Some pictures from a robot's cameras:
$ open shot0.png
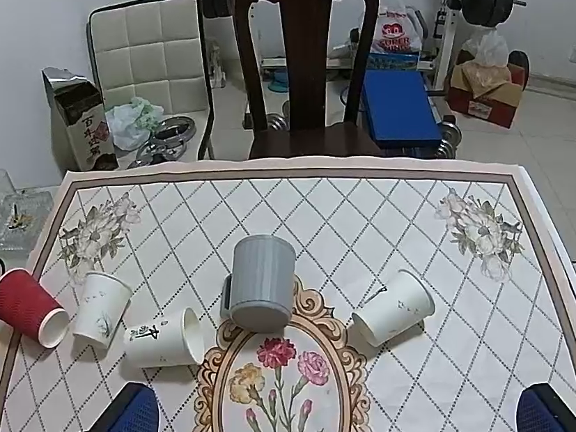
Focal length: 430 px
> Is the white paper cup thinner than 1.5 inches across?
Nope.
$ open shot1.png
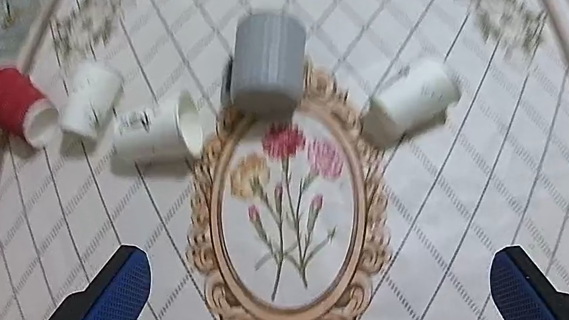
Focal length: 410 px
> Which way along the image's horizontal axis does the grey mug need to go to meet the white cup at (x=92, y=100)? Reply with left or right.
left
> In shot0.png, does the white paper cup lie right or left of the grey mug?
right
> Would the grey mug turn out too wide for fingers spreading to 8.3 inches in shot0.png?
Nope.
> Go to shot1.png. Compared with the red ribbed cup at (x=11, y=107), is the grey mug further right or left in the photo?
right
